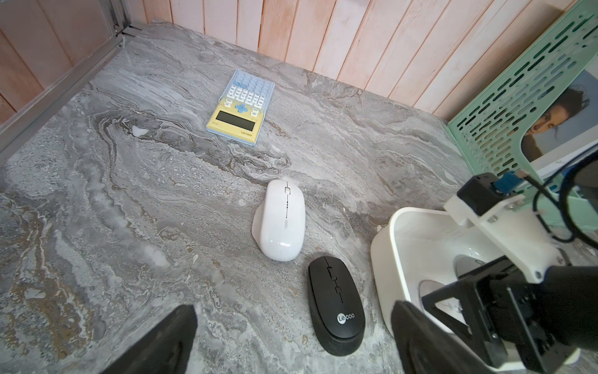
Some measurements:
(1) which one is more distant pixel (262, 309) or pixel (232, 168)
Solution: pixel (232, 168)
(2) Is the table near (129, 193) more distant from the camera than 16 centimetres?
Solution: Yes.
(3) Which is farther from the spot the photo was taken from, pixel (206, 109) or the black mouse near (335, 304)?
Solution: pixel (206, 109)
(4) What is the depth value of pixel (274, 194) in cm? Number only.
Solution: 27.8
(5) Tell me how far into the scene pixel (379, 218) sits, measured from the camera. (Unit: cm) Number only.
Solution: 33.8
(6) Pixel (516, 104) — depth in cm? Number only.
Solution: 42.4
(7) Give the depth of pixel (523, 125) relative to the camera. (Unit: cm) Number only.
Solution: 40.6
